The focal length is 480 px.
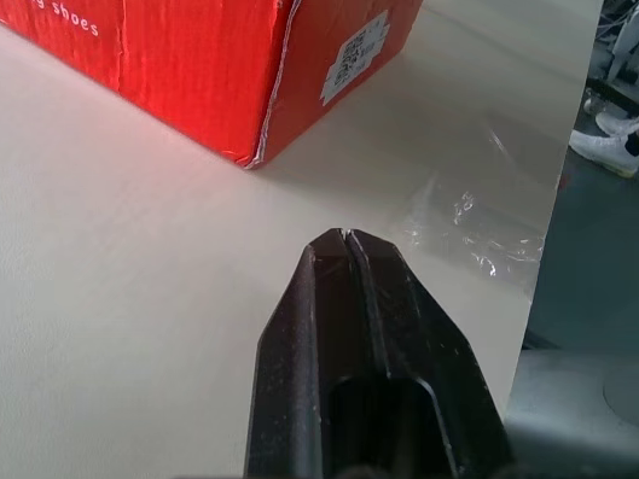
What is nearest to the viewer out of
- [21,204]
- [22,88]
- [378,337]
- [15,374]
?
[378,337]

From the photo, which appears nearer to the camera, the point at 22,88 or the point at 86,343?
the point at 86,343

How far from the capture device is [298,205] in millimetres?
166

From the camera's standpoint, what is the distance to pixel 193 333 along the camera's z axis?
128 mm

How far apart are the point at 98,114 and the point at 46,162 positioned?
0.093ft

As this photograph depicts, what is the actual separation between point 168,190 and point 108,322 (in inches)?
1.96

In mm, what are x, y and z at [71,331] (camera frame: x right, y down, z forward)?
(-63, 23, 119)

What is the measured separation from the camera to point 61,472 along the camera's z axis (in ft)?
0.331

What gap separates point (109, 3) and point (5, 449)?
128 mm

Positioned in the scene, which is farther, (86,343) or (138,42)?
(138,42)

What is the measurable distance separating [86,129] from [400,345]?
0.142m

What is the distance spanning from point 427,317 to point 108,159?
4.96 inches

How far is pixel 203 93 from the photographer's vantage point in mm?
152

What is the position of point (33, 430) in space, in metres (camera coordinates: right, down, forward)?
(-0.064, 0.043, 0.104)

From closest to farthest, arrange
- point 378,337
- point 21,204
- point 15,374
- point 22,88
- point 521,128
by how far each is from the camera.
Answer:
1. point 378,337
2. point 15,374
3. point 21,204
4. point 22,88
5. point 521,128

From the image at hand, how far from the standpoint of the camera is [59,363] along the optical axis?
4.46 inches

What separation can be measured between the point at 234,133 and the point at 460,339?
0.113 meters

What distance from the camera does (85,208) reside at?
14.1 cm

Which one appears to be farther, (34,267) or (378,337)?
(34,267)

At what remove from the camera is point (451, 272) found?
0.543ft

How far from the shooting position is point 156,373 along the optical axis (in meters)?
0.119

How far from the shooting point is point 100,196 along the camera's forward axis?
0.475 feet

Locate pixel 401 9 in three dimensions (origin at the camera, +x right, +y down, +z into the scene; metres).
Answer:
(0.034, -0.096, 0.195)
